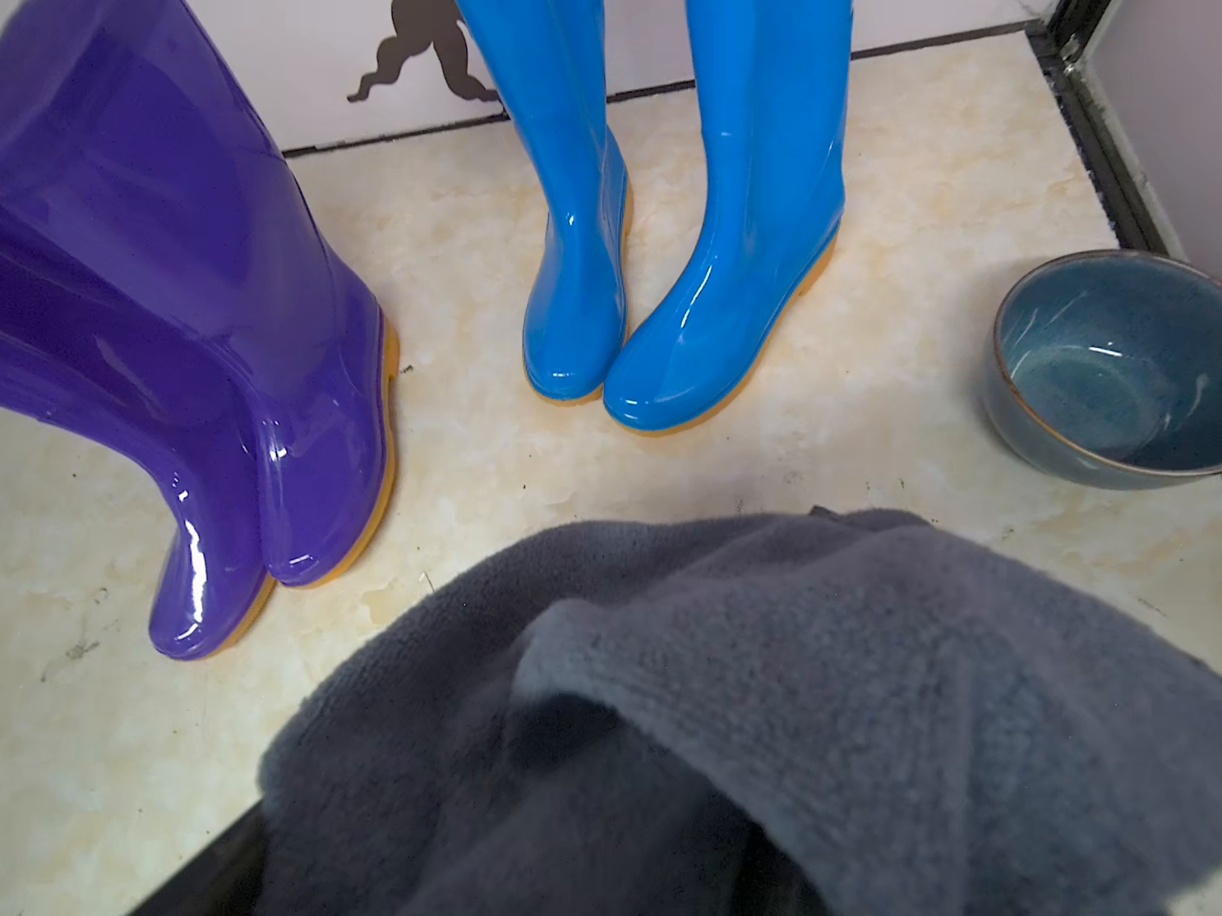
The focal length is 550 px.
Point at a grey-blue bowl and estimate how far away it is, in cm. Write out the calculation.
Pixel: (1136, 376)
Edge pixels: (1123, 489), (1157, 256)
Size in the image = √((1157 - 1123)² + (489 - 256)²) = 235 px
Actual size ≈ 14.2 cm
Distance = focal length · actual size / size in the image = 550 · 14.2 / 235 = 33.2 cm
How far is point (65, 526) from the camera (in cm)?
49.6
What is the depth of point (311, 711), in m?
0.093
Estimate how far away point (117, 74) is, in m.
0.251
